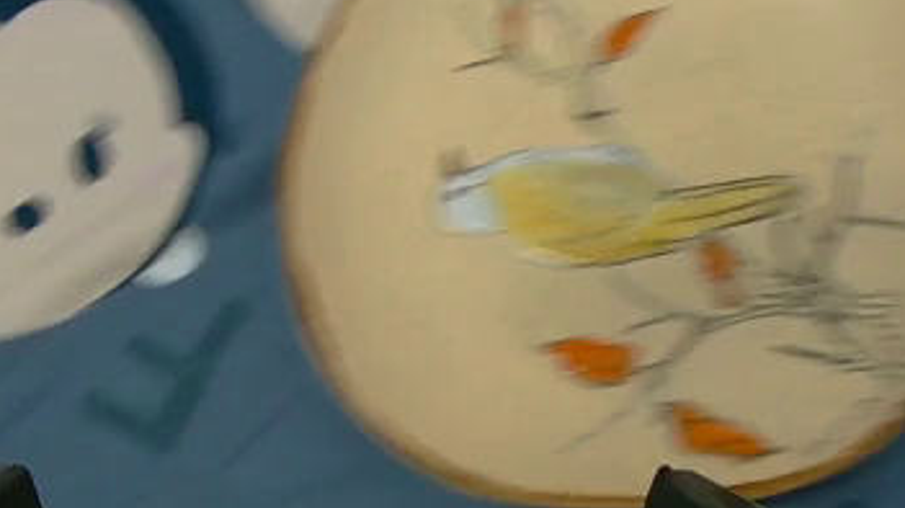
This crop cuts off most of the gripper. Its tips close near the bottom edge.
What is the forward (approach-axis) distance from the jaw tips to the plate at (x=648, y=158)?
157 mm
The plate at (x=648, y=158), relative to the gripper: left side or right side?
Right
